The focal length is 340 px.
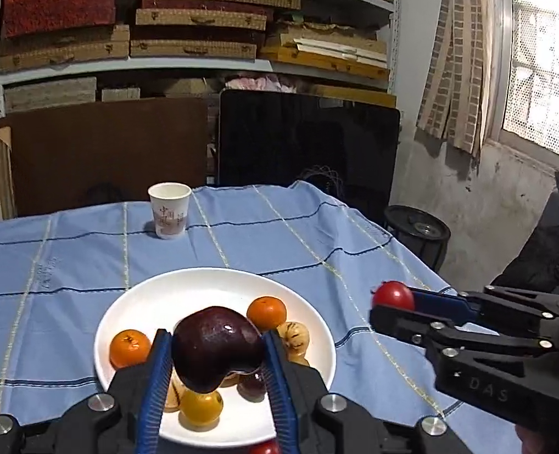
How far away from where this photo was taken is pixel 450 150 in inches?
61.53

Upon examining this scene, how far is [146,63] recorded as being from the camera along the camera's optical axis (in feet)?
3.827

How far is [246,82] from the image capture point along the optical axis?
1.412m

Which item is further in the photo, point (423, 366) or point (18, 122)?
point (18, 122)

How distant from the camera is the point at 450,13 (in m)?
1.228

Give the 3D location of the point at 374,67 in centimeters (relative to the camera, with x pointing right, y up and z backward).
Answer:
(52.5, 83.3, -159.1)

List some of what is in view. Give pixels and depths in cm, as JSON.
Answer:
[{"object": "paper cup", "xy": [169, 217], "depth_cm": 54.9}, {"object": "blue checked cloth", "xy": [12, 290], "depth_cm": 37.5}, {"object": "white plate", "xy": [144, 301], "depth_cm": 38.1}, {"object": "dark purple fruit", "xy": [216, 353], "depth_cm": 10.3}]

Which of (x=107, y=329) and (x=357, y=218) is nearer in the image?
(x=107, y=329)

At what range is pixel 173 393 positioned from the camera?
0.874ft

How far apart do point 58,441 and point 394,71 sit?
2.109 metres

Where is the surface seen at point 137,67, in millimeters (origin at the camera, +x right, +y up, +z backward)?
(-531, 653, -1154)

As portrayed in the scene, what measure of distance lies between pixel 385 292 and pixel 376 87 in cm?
179.2

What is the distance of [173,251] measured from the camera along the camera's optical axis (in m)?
0.540

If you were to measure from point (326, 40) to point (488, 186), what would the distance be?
40.11 inches

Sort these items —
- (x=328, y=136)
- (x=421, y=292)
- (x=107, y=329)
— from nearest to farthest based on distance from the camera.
1. (x=421, y=292)
2. (x=107, y=329)
3. (x=328, y=136)

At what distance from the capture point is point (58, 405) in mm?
248

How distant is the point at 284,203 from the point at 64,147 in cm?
94.2

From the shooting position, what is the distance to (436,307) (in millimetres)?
198
